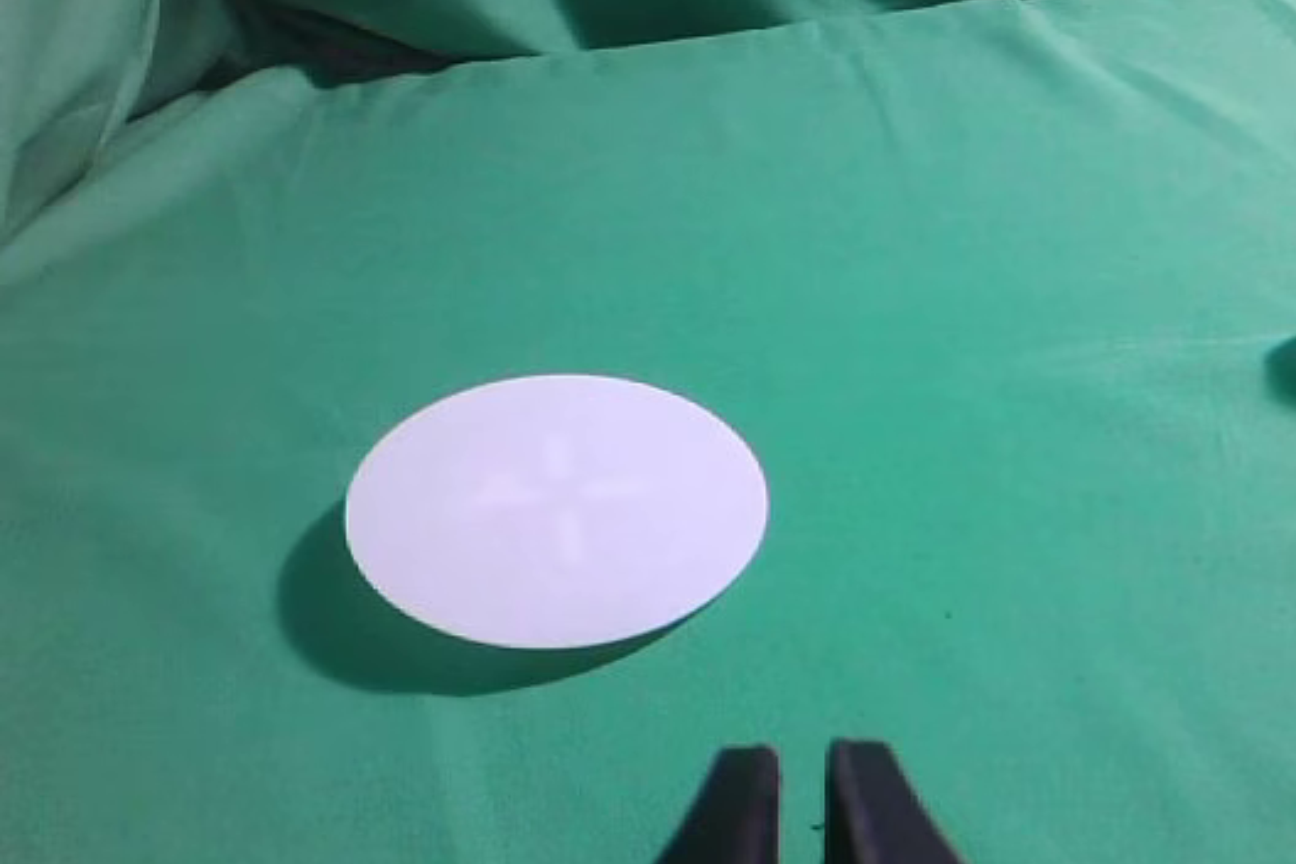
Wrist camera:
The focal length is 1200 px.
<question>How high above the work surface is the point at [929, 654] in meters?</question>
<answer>Roughly 0.000 m.</answer>
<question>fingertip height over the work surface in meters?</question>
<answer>Roughly 0.118 m.</answer>
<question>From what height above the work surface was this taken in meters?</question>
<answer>Roughly 0.220 m.</answer>
